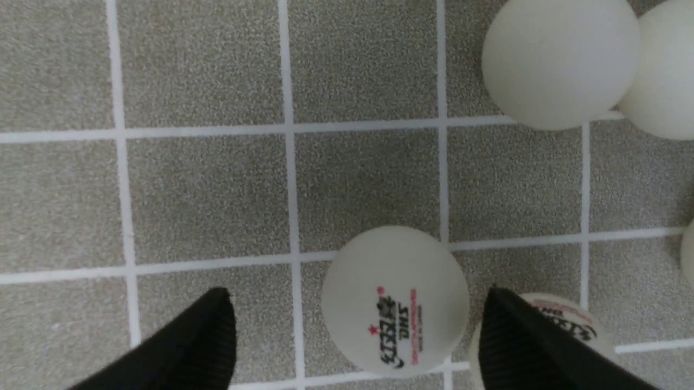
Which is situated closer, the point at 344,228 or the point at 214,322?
the point at 214,322

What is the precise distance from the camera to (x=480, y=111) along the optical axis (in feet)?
0.50

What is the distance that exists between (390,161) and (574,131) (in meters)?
0.06

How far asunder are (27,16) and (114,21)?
0.075 ft

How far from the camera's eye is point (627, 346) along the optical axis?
0.17 metres

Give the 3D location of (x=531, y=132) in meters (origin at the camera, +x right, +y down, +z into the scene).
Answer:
(0.058, -0.022, 0.156)

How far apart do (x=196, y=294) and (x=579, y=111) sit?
4.66 inches

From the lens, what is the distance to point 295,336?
151 millimetres

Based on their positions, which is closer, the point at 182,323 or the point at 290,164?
the point at 182,323

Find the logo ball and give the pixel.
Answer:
(395, 301)

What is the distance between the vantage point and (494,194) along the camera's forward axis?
0.16 meters

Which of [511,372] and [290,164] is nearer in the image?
[511,372]

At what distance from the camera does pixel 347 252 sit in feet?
0.48

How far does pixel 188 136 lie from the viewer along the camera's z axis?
141 millimetres

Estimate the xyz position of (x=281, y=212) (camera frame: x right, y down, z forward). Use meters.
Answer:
(-0.020, 0.003, 0.147)

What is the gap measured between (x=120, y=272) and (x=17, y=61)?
64 mm

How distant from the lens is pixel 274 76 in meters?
0.14

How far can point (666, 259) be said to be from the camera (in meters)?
0.17
